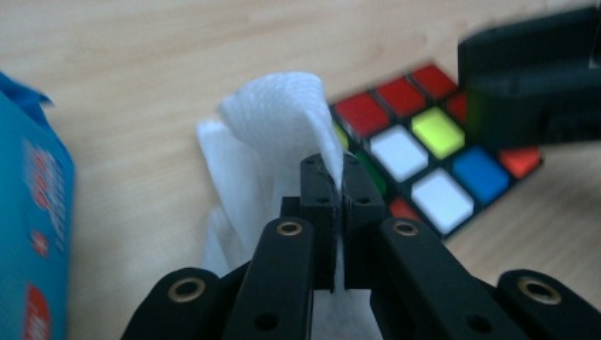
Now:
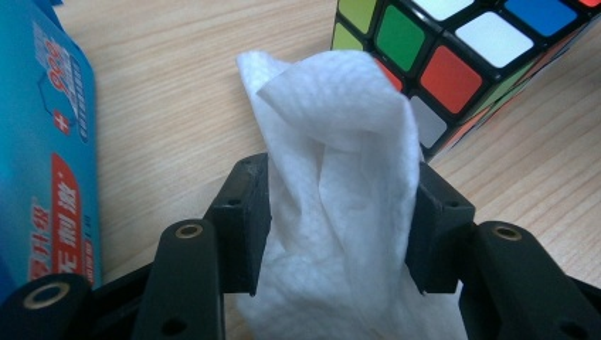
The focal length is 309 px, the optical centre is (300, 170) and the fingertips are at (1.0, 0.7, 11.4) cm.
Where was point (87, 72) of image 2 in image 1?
[69, 171]
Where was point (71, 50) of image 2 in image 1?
[55, 150]
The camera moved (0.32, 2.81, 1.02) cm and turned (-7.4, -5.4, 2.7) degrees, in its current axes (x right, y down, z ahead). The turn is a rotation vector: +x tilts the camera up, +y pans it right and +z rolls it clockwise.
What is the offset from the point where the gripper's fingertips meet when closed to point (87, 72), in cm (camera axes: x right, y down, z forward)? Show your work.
Same point in image 1: (69, 171)
Lens distortion: small
With the camera's turn undone = (69, 171) rotated by (7.4, 5.4, -2.7) degrees = (110, 142)
Shift in y = 142 - 72 = 70 px
Pixels from centre = 142 - 170 = -28 px
Depth = (focal length × move down - pixels from centre × move ahead) / shift = (309 × 2.81 - (-28) × 1.02) / 70 = (868.29 - (-28.56)) / 70 = 896.85 / 70 = 12.8 cm
Right of the camera ≈ -9.0 cm
Down from the camera ≈ -4.1 cm
Offset = (right, down, depth) - fingertips = (-9.0, -4.1, 12.8) - (1.0, 0.7, 11.4) = (-10.0, -4.8, 1.4) cm
Would closing now pinch that exact spot? no
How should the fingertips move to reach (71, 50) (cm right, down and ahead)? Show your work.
Same point in image 1: (55, 150)
Lens distortion: small
With the camera's turn undone = (55, 150) rotated by (7.4, 5.4, -2.7) degrees = (95, 122)
Shift in y = 122 - 50 = 72 px
Pixels from centre = 122 - 170 = -48 px
Depth = (focal length × move down - pixels from centre × move ahead) / shift = (309 × 2.81 - (-48) × 1.02) / 72 = (868.29 - (-48.96)) / 72 = 917.25 / 72 = 12.7 cm
Right of the camera = (x - centre x) × depth / focal length = (71 - 300) × 12.7 / 309 = -9.4 cm
Down from the camera = (y - centre y) × depth / focal length = (50 - 170) × 12.7 / 309 = -4.9 cm
Offset = (right, down, depth) - fingertips = (-9.4, -4.9, 12.7) - (1.0, 0.7, 11.4) = (-10.4, -5.6, 1.3) cm
Would closing now pinch that exact spot? no
